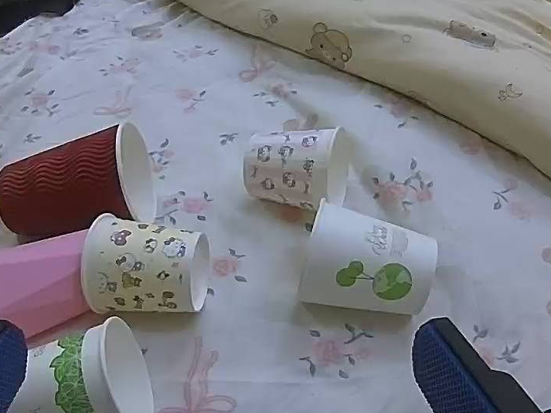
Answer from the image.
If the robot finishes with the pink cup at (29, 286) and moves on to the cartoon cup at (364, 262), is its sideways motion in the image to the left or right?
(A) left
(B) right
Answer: B
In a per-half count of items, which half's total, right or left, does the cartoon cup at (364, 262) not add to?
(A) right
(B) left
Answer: B
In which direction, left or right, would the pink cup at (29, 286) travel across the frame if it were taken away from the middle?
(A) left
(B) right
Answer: A
